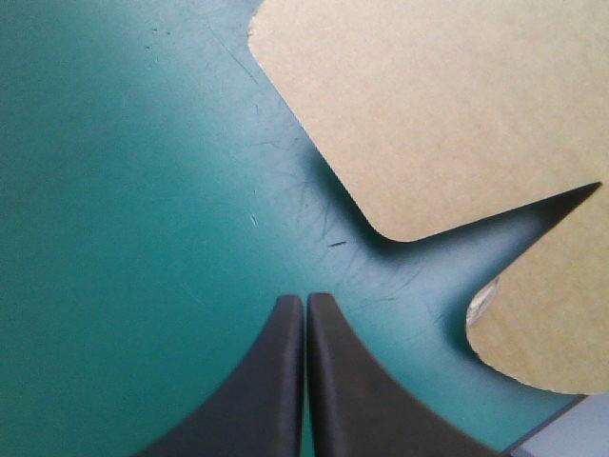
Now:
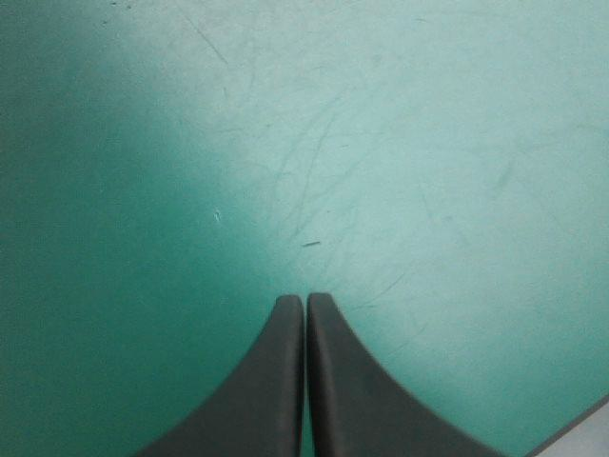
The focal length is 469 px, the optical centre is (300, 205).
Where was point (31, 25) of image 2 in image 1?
[82, 50]
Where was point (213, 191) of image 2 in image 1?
[249, 198]
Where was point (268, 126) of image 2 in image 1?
[297, 138]
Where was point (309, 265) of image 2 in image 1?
[336, 262]
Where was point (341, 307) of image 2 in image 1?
[364, 299]
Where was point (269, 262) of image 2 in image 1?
[300, 260]
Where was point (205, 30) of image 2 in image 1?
[238, 53]
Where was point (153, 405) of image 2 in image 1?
[203, 384]
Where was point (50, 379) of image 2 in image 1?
[114, 363]
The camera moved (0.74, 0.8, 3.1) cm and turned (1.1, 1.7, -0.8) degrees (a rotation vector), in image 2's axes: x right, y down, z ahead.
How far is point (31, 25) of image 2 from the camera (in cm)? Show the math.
Match in image 1: (82, 50)
Lens distortion: small
Without the rotation = (82, 50) rotated by (-1.1, -1.7, 0.8) degrees = (68, 55)
Parallax in x = 68 - 31 = 37 px
Pixels from centre = 68 - 300 = -232 px
Depth = (focal length * move right - pixels from centre * move ahead) / parallax = (469 * 0.74 - (-232) * 3.1) / 37 = (347.06 - (-719.2)) / 37 = 1066.26 / 37 = 28.8 cm
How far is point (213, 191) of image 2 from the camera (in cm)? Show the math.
Match in image 1: (249, 198)
Lens distortion: small
Without the rotation = (249, 198) rotated by (-1.1, -1.7, 0.8) degrees = (235, 206)
Parallax in x = 235 - 213 = 22 px
Pixels from centre = 235 - 300 = -65 px
Depth = (focal length * move right - pixels from centre * move ahead) / parallax = (469 * 0.74 - (-65) * 3.1) / 22 = (347.06 - (-201.5)) / 22 = 548.56 / 22 = 24.9 cm
